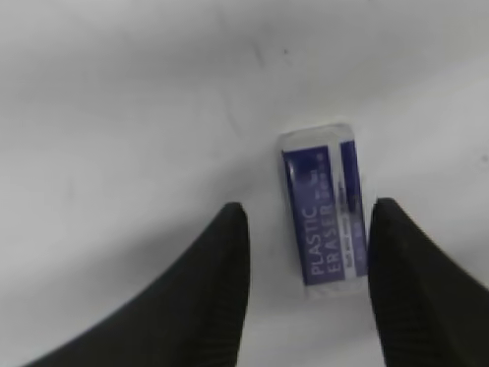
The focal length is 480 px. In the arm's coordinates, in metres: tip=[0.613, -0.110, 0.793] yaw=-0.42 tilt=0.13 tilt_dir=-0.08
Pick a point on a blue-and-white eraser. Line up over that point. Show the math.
Blue-and-white eraser: at (323, 211)
Spot straight below the gripper: (306, 219)
Gap right in the picture ≈ 0.005 m
Gap up in the picture ≈ 0.002 m
Picture right, in the arm's axes = (cos(yaw), sin(yaw)) = (cos(-0.42), sin(-0.42)) = (0.913, -0.408)
Picture up, in the arm's axes = (-sin(yaw), cos(yaw)) = (0.408, 0.913)
Move = gap right × picture right + gap up × picture up = 0.005 × (0.913, -0.408) + 0.002 × (0.408, 0.913) = (0.005, 0.000) m
Goal = tip + move = (0.613, -0.110) + (0.005, 0.000) = (0.618, -0.110) m
Distance to move = √(0.005² + 0.000²) = 0.005 m
Already lined up (within 0.02 m)? 0.005 < 0.02, so yes
